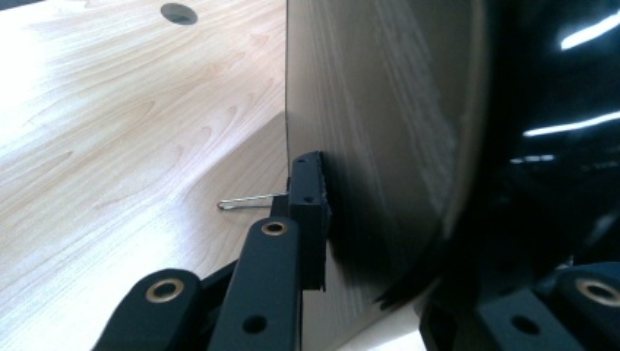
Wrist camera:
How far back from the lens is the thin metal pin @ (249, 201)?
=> approx. 32.7 centimeters
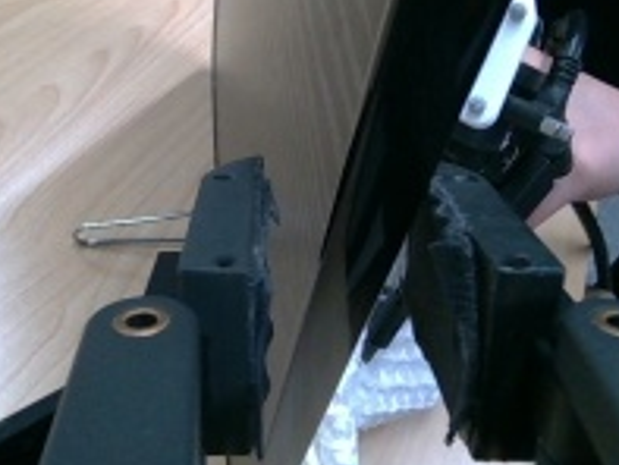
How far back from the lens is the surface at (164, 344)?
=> approx. 7.1 centimeters
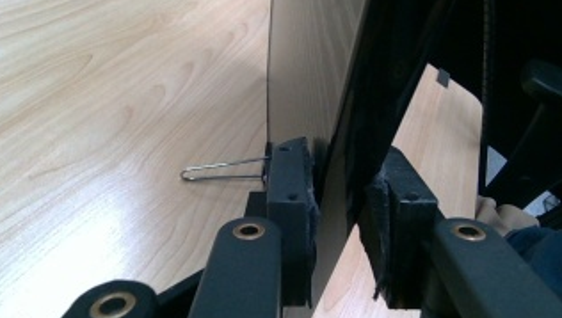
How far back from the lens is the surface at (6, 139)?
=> approx. 27.3 centimeters
